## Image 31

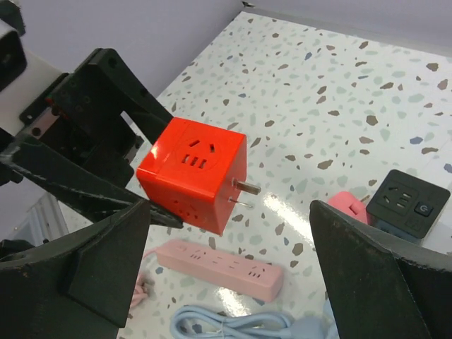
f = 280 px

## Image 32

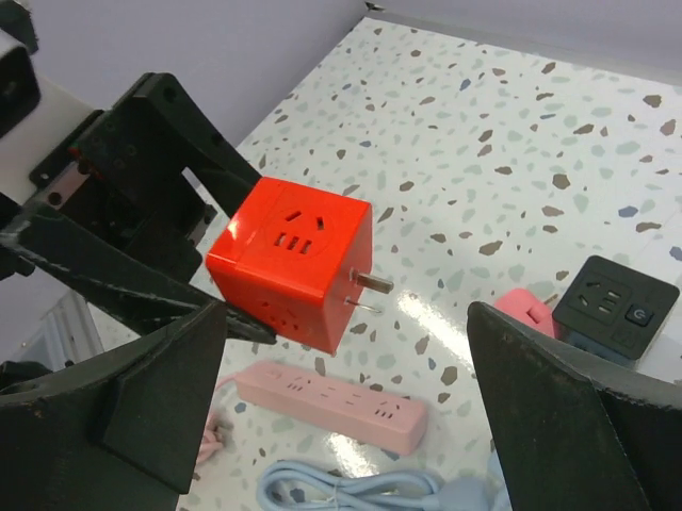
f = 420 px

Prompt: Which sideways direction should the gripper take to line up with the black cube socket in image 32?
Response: right

